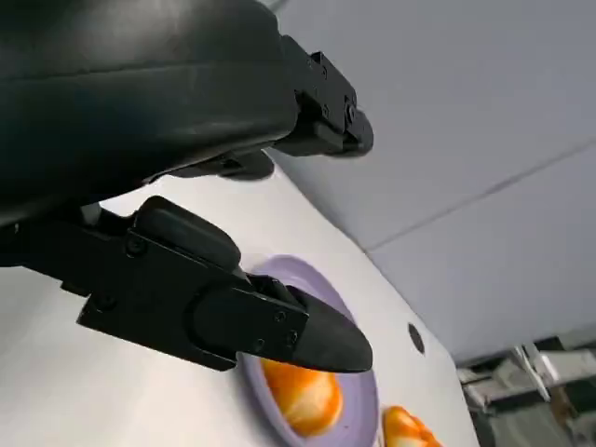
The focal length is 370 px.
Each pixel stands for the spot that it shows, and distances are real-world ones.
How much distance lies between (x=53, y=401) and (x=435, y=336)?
2.140 ft

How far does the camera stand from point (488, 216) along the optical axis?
1.808ft

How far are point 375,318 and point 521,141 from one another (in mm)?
314

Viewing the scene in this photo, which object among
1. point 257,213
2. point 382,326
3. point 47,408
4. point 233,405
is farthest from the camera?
point 382,326

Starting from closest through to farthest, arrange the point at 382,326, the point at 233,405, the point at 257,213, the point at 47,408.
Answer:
the point at 47,408, the point at 233,405, the point at 257,213, the point at 382,326

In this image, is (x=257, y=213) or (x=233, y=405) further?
(x=257, y=213)

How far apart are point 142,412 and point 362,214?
0.439 metres

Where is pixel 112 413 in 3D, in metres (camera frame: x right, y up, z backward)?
(-0.103, -0.102, -0.196)

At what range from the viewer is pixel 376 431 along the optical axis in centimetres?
33.3

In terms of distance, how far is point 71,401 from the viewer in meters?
0.184

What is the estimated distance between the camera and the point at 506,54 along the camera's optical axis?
43.8 centimetres

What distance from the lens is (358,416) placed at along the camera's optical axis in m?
0.349

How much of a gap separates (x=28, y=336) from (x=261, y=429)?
0.549 feet

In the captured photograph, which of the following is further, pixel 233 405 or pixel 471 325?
pixel 471 325

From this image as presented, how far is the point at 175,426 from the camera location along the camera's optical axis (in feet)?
0.721

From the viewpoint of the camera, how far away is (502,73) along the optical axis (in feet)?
1.474

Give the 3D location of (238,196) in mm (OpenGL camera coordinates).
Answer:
(-70, 31, -402)

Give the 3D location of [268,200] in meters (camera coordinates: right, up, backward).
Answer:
(-0.042, 0.030, -0.452)

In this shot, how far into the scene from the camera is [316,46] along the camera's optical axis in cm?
46.8

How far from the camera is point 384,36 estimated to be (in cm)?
44.9

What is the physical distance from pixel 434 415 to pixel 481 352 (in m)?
0.236

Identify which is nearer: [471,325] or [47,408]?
[47,408]
